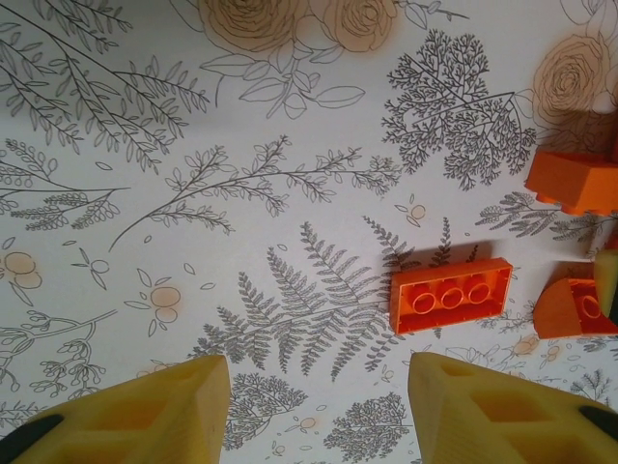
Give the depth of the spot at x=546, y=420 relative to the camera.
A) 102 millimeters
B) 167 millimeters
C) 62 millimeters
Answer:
C
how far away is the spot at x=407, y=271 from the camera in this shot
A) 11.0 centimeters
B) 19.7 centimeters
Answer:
B
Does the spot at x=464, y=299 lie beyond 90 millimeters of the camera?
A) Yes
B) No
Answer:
A
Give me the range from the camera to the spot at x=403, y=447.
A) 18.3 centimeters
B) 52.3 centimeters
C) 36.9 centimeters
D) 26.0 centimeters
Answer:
D
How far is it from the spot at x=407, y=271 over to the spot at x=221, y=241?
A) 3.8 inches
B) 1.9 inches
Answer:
A
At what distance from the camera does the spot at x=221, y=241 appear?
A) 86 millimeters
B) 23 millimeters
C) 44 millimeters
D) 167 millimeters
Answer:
D
